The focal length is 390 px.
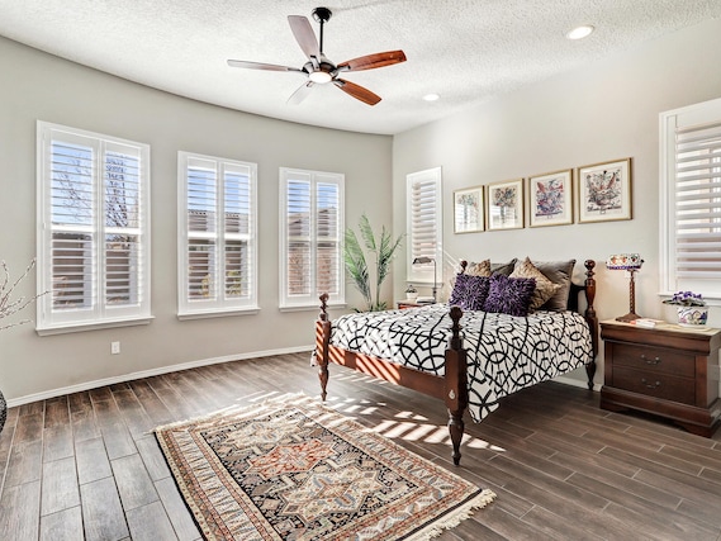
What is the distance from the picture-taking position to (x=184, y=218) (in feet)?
14.8

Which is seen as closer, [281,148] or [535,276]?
[535,276]

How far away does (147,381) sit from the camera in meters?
4.06

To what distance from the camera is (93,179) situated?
3.86m

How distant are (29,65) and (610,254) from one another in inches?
219

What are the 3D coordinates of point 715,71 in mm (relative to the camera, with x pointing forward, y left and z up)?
(3095, -2803, 1572)

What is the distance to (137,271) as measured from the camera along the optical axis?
419cm

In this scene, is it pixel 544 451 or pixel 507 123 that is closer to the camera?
pixel 544 451

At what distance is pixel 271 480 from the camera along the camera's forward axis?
221 cm

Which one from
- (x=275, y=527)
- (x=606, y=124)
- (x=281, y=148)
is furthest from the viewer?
(x=281, y=148)

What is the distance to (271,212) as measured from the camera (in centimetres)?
517

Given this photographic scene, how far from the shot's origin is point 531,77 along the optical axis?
411 centimetres

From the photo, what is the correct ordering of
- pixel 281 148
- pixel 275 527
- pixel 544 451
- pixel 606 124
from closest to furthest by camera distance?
pixel 275 527 < pixel 544 451 < pixel 606 124 < pixel 281 148

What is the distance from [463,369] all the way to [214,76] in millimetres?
3679

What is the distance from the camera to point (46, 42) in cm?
335

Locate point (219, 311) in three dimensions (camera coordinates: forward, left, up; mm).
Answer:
(4751, 1710, -493)

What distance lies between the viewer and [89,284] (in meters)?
3.84

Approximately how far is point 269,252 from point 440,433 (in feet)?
10.7

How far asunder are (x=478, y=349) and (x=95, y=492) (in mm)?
2351

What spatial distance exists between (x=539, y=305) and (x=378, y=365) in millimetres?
1687

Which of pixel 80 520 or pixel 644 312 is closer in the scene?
pixel 80 520

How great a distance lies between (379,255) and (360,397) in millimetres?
2686

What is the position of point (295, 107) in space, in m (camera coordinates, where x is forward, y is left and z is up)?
(4.78, 0.79, 2.00)
